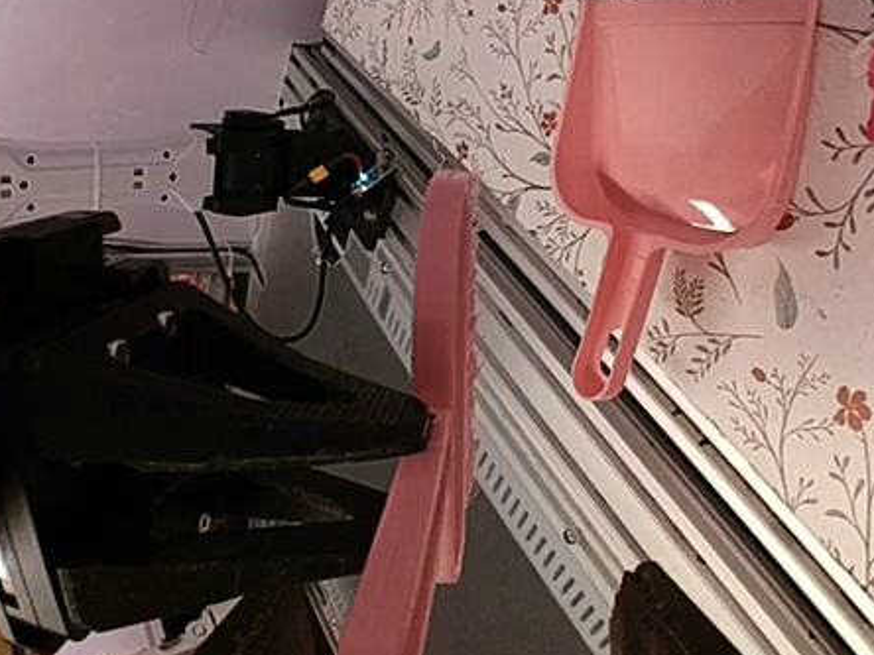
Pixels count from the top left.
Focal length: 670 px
> Which is nearer to the fingers' tips: the pink dustpan at <686, 142> or the brush at <439, 441>?
(A) the brush (B) the pink dustpan
(A)
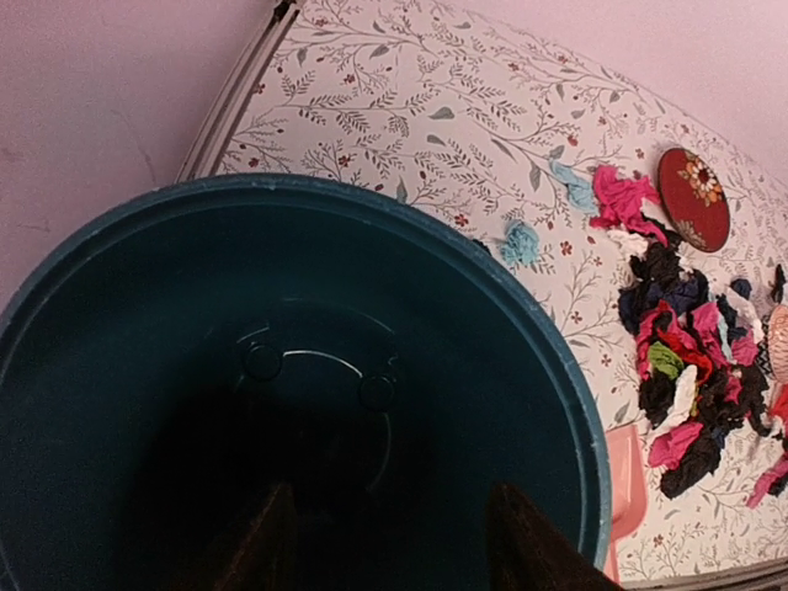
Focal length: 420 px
> Which is nearer to the fingers' tips: the dustpan at <621, 486> or the bin at <468, 320>?
(A) the bin (B) the dustpan
(A)
